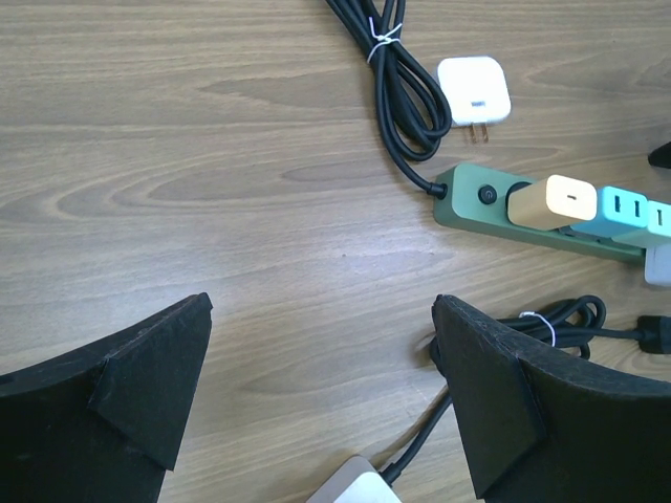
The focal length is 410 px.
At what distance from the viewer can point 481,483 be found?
10.5 centimetres

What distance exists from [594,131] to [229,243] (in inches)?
14.22

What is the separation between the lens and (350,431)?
0.978 ft

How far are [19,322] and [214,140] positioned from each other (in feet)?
0.57

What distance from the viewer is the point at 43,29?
27.9 cm

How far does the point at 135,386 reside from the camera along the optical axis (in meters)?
0.10

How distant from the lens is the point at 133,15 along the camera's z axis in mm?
296

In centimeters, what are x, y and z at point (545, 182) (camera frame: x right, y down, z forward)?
(14.2, -5.1, 28.0)

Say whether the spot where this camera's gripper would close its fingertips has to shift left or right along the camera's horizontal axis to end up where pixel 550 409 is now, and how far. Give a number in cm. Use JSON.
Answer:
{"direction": "right", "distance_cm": 4.3}

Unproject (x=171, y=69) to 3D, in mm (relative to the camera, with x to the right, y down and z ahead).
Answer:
(-122, -138, 298)

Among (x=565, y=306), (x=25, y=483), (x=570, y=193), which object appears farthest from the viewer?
(x=565, y=306)

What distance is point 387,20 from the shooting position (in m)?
0.31

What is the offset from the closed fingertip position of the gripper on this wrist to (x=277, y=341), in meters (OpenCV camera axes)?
(-0.038, 0.044, 0.143)

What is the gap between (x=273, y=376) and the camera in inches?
11.39

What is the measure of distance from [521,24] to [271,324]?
0.36 metres

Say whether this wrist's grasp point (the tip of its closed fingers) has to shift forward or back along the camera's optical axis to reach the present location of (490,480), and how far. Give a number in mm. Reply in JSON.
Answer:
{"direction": "back", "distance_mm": 50}

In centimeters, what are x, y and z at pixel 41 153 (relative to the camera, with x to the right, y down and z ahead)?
(-19.7, -6.9, 26.9)

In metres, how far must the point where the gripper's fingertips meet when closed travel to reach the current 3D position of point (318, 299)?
0.16

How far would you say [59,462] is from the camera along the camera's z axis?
0.07 m

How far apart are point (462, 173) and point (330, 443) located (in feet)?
0.74

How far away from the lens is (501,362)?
0.299 ft

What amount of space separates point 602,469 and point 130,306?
275 mm

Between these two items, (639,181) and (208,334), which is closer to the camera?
(208,334)

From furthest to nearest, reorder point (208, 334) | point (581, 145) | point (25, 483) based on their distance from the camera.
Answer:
point (581, 145) → point (208, 334) → point (25, 483)

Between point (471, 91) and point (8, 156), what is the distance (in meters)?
0.34

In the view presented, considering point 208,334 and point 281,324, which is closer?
point 208,334

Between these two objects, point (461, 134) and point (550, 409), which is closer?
point (550, 409)
